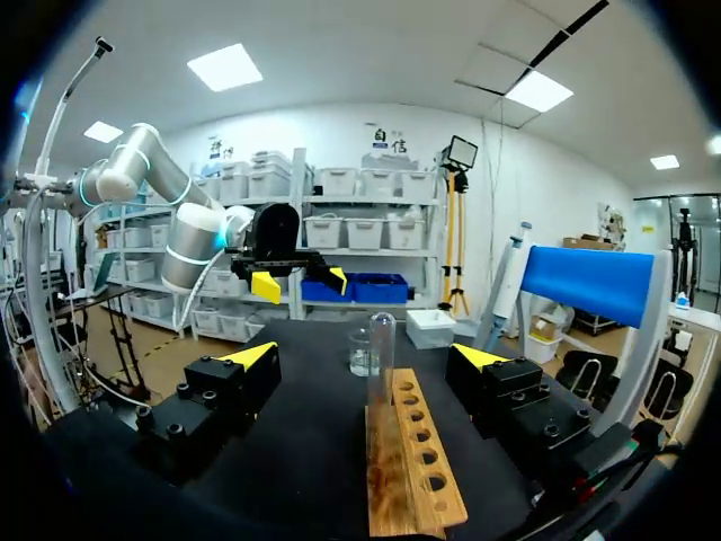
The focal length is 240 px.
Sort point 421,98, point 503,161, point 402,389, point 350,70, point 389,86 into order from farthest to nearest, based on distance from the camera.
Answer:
point 503,161
point 421,98
point 389,86
point 350,70
point 402,389

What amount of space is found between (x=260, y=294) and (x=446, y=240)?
1766mm

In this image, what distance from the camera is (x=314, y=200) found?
1824mm

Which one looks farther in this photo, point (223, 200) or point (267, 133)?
point (267, 133)

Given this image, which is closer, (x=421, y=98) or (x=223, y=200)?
(x=223, y=200)

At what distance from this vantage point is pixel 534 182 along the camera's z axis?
238.9 cm

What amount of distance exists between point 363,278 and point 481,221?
1.462 meters

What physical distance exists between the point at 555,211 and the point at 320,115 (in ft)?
10.714

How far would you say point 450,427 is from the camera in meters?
0.274

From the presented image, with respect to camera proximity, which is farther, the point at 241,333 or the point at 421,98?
the point at 421,98

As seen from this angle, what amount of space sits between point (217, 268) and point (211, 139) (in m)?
1.795

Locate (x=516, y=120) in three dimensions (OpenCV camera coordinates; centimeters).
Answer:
(190.2, -180.3, 213.3)

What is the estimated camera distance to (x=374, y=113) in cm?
228.7

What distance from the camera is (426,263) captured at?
2.346m

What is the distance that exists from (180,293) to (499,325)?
21.77 inches

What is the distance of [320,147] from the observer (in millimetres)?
2308

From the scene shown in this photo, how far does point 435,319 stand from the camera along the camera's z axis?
1.943ft

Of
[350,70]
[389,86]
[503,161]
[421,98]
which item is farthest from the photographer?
[503,161]

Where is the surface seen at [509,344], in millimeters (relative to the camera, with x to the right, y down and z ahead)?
(1572, 880, 2136)

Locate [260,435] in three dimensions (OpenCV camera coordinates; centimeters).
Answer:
(-14.7, 24.2, 24.5)

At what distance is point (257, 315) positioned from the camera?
2001 mm

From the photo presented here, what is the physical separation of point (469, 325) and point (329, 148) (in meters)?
2.306

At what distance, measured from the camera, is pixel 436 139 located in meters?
2.325
